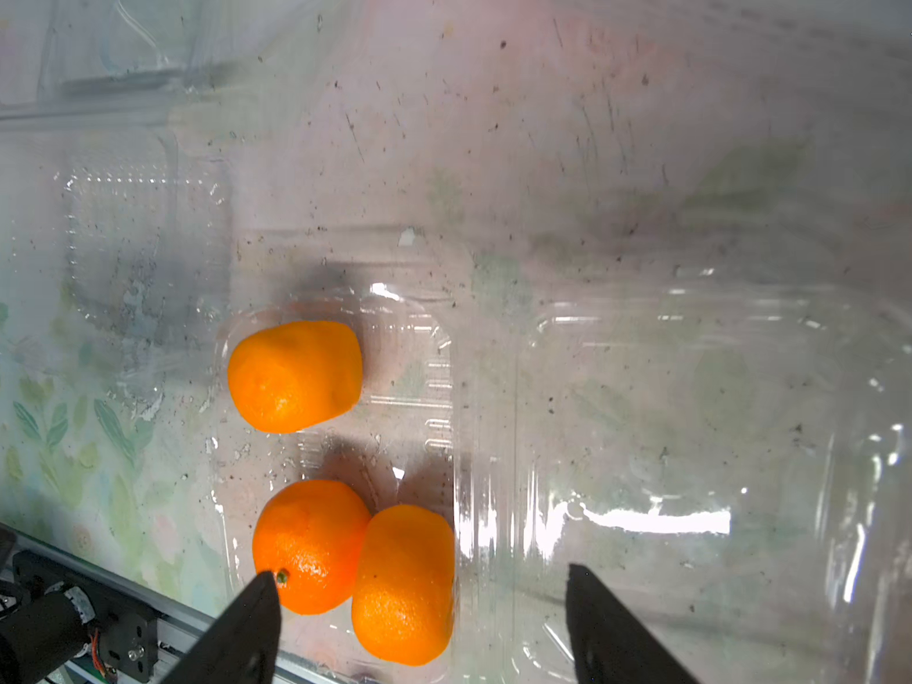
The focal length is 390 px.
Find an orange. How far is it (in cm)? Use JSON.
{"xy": [296, 369], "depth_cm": 20.5}
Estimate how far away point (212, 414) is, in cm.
31.7
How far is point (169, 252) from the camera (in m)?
0.32
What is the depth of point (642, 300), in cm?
20.5
